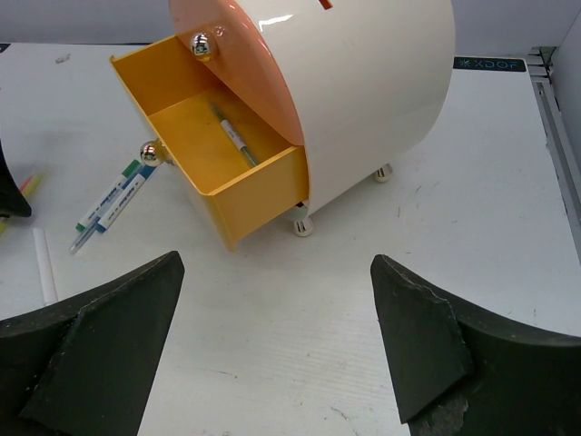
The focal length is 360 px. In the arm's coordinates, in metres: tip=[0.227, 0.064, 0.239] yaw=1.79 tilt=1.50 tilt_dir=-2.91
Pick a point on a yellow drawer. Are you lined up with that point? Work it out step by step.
Yellow drawer: pixel (170, 85)
Going straight down, the gripper lands at: (308, 378)
Gap right in the picture ~ -0.142 m
Gap up in the picture ~ 0.279 m
Picture right, in the arm's axes = (cos(yaw), sin(yaw)) = (cos(1.79), sin(1.79)) = (-0.217, 0.976)
Picture up, in the arm's axes = (-sin(yaw), cos(yaw)) = (-0.976, -0.217)
Move = gap right * picture right + gap up * picture up = -0.142 * (-0.217, 0.976) + 0.279 * (-0.976, -0.217) = (-0.241, -0.199) m
Goal = tip + move = (0.227, 0.064) + (-0.241, -0.199) = (-0.014, -0.135) m
Distance to move = sqrt((-0.241)**2 + (-0.199)**2) = 0.313 m
Lined up (within 0.02 m)? 0.313 >= 0.02, so no
